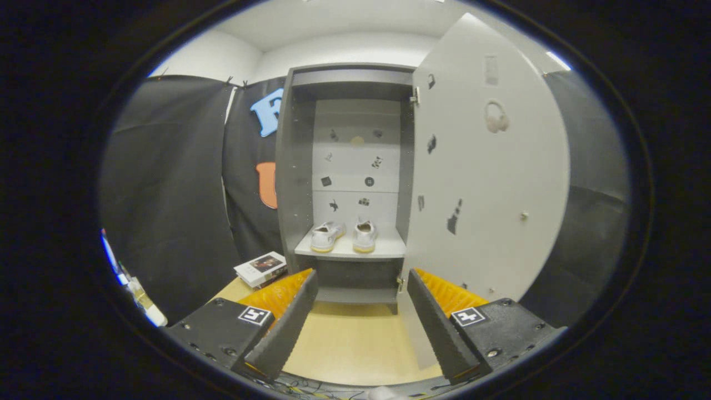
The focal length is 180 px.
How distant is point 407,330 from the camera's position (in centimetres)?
46.9

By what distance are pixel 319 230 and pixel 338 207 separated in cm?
22.2

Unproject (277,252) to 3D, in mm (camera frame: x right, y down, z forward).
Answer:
(-513, 317, 995)

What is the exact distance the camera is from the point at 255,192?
0.958m

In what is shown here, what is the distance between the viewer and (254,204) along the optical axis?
37.66 inches

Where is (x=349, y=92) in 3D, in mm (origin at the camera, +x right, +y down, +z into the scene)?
(-42, -458, 514)

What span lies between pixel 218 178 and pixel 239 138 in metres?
0.326

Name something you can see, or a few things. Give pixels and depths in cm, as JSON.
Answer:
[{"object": "tall grey wooden shoe cabinet", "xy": [289, 183], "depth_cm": 48.7}]

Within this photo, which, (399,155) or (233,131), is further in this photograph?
(233,131)

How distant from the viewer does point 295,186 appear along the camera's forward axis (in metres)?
0.537

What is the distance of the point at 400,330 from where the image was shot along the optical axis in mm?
489

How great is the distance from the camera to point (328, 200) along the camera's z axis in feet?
2.381

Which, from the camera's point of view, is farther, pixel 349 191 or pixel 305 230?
pixel 349 191

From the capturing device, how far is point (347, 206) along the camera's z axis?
0.732m

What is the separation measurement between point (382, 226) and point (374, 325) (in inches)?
18.10

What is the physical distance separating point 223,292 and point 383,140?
109.3 centimetres

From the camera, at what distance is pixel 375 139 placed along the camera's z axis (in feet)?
2.245

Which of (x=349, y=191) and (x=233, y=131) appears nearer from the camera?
(x=349, y=191)
